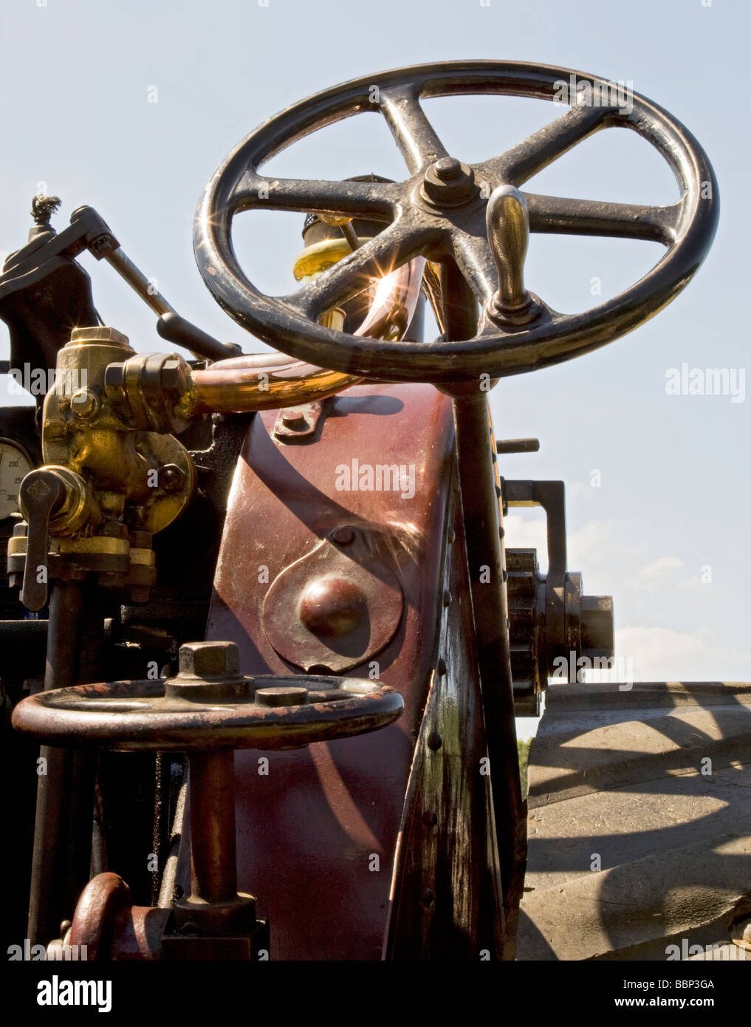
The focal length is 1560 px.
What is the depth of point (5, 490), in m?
1.730
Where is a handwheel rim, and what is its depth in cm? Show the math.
Pixel: (489, 340)
Edge pixels: (194, 245), (715, 216)
Span in pixels = sqrt((715 - 194)^2 + (245 - 216)^2) = 522 px
Actual span ≈ 36.1 cm
Distance = focal length * actual span / span in pixels = 1560 * 36.1 / 522 = 107.9 cm
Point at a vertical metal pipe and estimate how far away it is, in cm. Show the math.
Pixel: (490, 623)
Edge pixels: (470, 397), (511, 902)
Span in pixels = sqrt((511 - 470)^2 + (902 - 397)^2) = 507 px
Actual span ≈ 45.0 cm
Distance = focal length * actual span / span in pixels = 1560 * 45.0 / 507 = 138.5 cm
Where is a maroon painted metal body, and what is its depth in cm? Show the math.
Pixel: (359, 779)
Edge pixels: (351, 389), (371, 956)
Span in pixels = sqrt((371 - 351)^2 + (956 - 389)^2) = 567 px
Actual span ≈ 44.9 cm
Distance = focal length * actual span / span in pixels = 1560 * 44.9 / 567 = 123.5 cm
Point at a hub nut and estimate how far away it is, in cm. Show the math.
Pixel: (210, 673)
Edge pixels: (169, 678), (252, 679)
Span in pixels = sqrt((252 - 169)^2 + (679 - 678)^2) = 83 px
Actual span ≈ 5.0 cm
Distance = focal length * actual span / span in pixels = 1560 * 5.0 / 83 = 94.0 cm
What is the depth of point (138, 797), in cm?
155.6
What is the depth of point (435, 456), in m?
1.313
